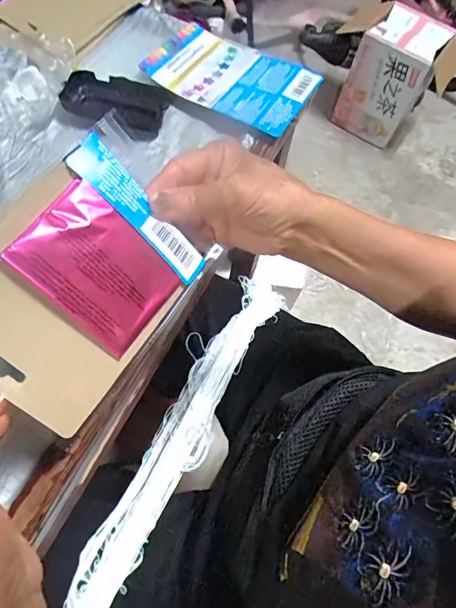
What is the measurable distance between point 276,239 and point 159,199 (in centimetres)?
9.4

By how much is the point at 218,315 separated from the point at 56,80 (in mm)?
331

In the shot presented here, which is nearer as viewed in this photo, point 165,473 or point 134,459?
point 165,473

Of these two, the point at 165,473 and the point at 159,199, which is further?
the point at 165,473

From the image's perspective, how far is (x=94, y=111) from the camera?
45.4cm

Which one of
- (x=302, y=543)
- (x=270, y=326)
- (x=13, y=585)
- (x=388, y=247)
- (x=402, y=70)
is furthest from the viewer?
(x=402, y=70)

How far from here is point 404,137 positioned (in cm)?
145.2

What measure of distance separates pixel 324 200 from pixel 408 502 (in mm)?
209

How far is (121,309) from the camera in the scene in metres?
0.267

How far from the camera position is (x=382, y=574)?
209 mm

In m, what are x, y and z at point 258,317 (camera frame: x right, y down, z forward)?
(0.040, 0.018, 0.551)

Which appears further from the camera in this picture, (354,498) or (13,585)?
(354,498)

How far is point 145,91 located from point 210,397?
0.359m

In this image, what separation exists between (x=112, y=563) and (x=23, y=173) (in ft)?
1.351

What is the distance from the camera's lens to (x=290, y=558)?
0.267 metres

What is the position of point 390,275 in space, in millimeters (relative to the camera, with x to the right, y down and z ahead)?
(139, -25, 356)

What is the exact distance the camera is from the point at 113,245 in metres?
0.265

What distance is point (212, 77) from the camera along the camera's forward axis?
47.6 cm

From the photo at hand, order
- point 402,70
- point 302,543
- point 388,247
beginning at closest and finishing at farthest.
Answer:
point 302,543, point 388,247, point 402,70

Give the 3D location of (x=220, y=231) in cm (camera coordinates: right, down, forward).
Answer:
(-0.6, -5.9, 33.8)

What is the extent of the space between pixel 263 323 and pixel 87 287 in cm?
32.2

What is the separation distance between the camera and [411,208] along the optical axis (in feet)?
4.745

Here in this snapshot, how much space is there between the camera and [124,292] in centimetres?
26.9
